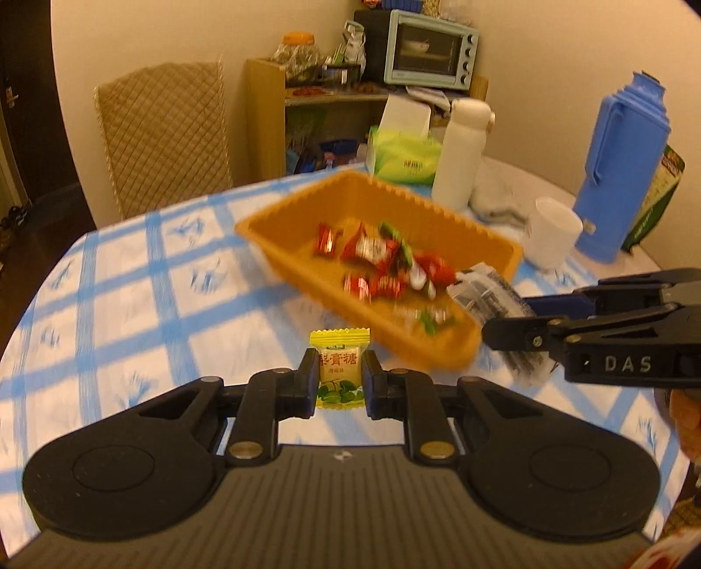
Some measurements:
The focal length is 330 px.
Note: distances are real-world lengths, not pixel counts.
Q: Distance between the spot at pixel [460, 70] and the spot at pixel [376, 89] please
A: Approximately 0.446 m
Q: How far does the camera sit from the small yellow candy at pixel [340, 373]?
A: Approximately 0.148 m
Q: Not the pixel distance, the real one: how far is the small yellow candy at pixel [340, 373] from the spot at pixel [606, 194]?
A: Approximately 0.566 m
Q: distance camera the spot at pixel [359, 76]
A: Approximately 1.053 m
Q: Is the spot at pixel [460, 70] out past 0.9 m from the camera? Answer yes or no.
A: Yes
Q: Tell me if the spot at pixel [376, 89] is beyond 1.6 m from the camera. Answer yes or no.
A: No
Q: distance camera the spot at pixel [309, 381]
A: Approximately 0.104 m
